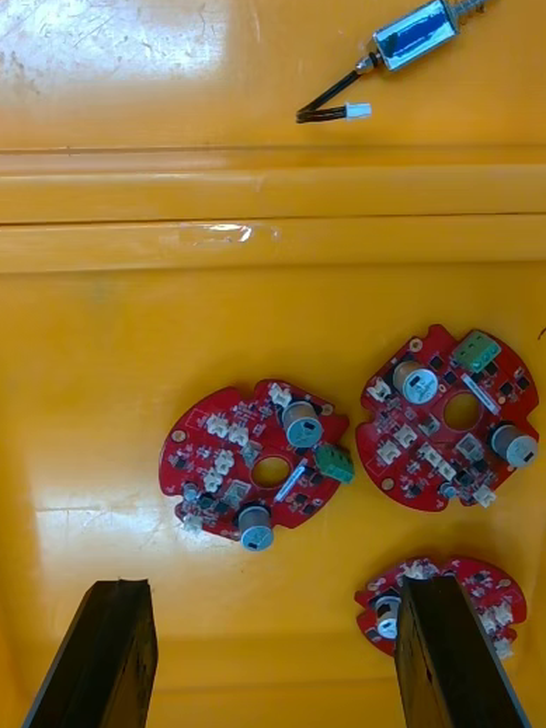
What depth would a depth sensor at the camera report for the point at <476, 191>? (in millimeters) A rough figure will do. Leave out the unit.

168

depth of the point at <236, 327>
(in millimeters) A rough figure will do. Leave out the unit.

251

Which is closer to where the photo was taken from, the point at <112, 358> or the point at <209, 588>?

point at <112, 358>

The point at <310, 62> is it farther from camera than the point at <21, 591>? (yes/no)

No.

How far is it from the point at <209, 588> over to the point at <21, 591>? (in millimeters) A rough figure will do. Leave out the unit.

103

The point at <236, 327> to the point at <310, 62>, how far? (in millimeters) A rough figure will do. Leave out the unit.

114

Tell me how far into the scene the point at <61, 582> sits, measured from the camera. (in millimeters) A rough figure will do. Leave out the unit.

306

